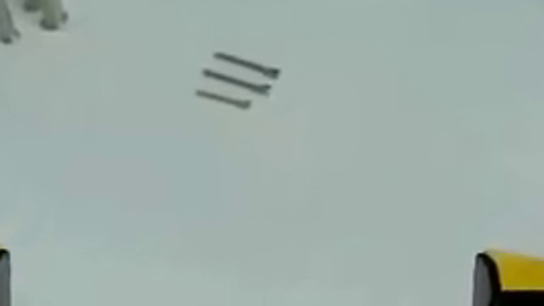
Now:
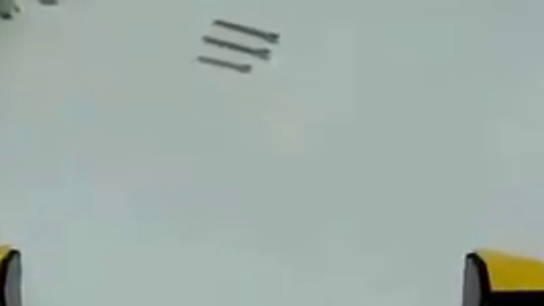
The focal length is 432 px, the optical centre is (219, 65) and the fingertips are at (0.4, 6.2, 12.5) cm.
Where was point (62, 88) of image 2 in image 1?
[60, 116]
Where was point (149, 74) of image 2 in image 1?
[148, 105]
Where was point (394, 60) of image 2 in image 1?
[396, 95]
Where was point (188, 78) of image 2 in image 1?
[188, 111]
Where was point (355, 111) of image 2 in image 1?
[355, 147]
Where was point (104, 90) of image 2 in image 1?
[103, 120]
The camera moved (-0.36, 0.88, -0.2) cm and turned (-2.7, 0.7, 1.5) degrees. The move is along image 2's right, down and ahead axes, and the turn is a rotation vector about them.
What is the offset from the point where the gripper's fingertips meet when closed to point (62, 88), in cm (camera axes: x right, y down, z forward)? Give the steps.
Match in image 1: (60, 116)
Lens distortion: too large to triangulate
Depth by eye ≈ 29.3 cm
Right of the camera ≈ -11.2 cm
Down from the camera ≈ 1.6 cm
From the fingertips = (right, down, depth) − fingertips = (-11.2, 1.6, 29.3) − (0.4, 6.2, 12.5) = (-11.6, -4.6, 16.8) cm
If I closed now, would that point be between the fingertips? no
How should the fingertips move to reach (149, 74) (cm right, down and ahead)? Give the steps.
Match in image 1: (148, 105)
Lens distortion: small
Corrected for the turn = (148, 105) rotated by (2.7, -0.7, -1.5) degrees = (144, 87)
Shift in y = 87 − 74 = 13 px
Pixels from centre = 87 − 65 = 22 px
Depth = (focal length × move down − pixels from centre × move ahead) / shift = (432 × 0.88 − 22 × (-0.2)) / 13 = (380.16 − (-4.4)) / 13 = 384.56 / 13 = 29.6 cm
Right of the camera = (x − centre x) × depth / focal length = (149 − 219) × 29.6 / 432 = -4.8 cm
Down from the camera = (y − centre y) × depth / focal length = (74 − 65) × 29.6 / 432 = 0.6 cm
From the fingertips = (right, down, depth) − fingertips = (-4.8, 0.6, 29.6) − (0.4, 6.2, 12.5) = (-5.2, -5.6, 17.1) cm
If I closed now, would that point be between the fingertips? no
